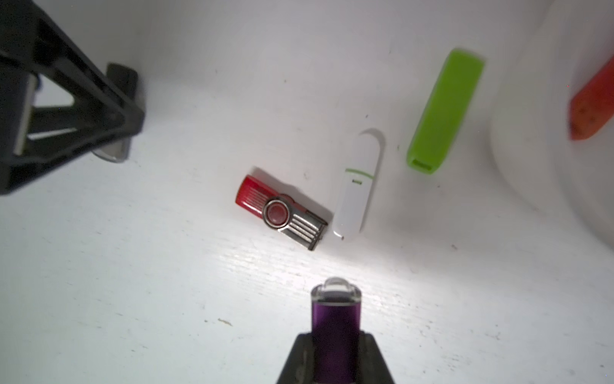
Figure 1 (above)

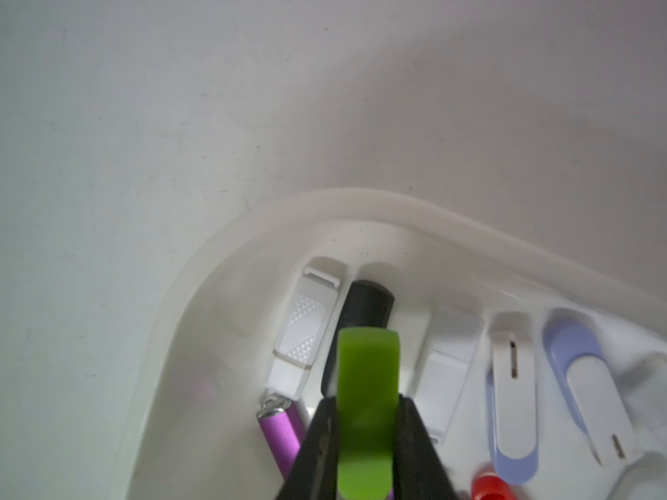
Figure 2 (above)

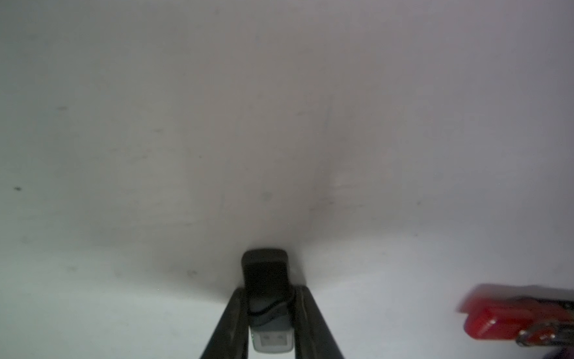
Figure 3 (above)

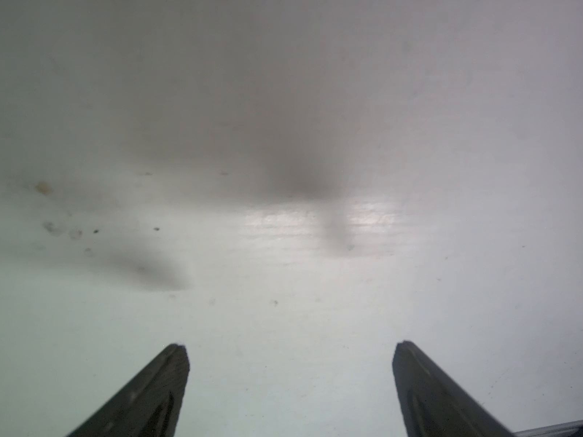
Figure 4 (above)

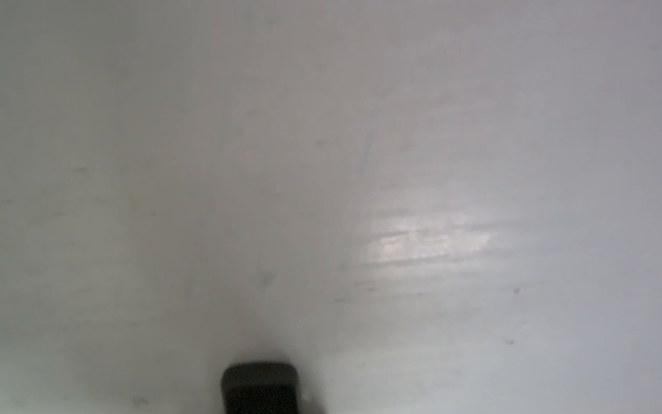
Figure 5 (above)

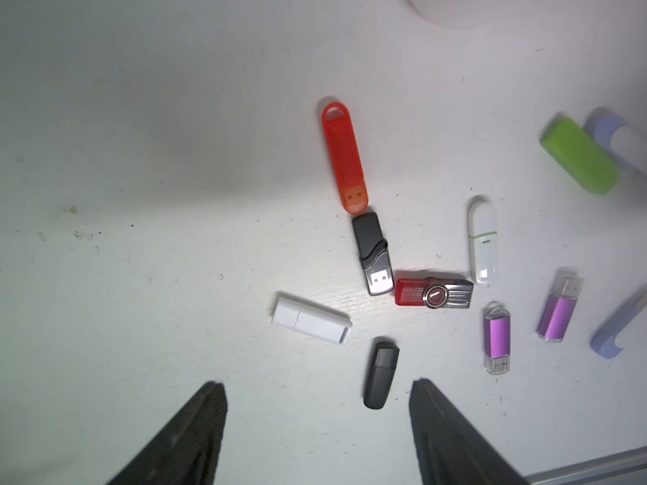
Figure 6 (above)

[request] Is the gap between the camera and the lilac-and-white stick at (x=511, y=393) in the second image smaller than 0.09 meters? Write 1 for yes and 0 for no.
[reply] 0
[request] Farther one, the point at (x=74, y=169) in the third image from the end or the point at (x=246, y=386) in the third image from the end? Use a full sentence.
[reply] The point at (x=246, y=386) in the third image from the end is further.
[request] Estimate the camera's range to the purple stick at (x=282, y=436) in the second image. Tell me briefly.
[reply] That's 0.137 meters.
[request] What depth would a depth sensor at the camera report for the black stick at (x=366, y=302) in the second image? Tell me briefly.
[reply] Somewhere near 0.119 meters.
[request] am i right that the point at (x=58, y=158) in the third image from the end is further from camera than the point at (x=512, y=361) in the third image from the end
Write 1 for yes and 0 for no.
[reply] 0
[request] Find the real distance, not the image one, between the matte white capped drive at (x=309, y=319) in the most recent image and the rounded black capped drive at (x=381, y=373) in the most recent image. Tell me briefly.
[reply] Looks like 0.069 meters.
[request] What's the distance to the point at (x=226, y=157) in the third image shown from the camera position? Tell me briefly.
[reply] Depth: 0.061 meters.
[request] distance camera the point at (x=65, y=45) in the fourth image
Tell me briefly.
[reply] About 0.063 meters from the camera.
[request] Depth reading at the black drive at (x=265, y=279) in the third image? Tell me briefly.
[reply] Looks like 0.079 meters.
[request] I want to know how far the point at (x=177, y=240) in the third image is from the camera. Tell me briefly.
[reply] It's 0.075 meters away.
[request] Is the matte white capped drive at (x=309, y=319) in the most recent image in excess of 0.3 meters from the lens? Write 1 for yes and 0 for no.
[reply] 0
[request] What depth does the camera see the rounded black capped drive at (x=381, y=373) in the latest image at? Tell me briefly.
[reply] Roughly 0.206 meters.
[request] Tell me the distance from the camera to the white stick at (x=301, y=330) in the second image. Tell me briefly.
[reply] Estimated at 0.130 meters.
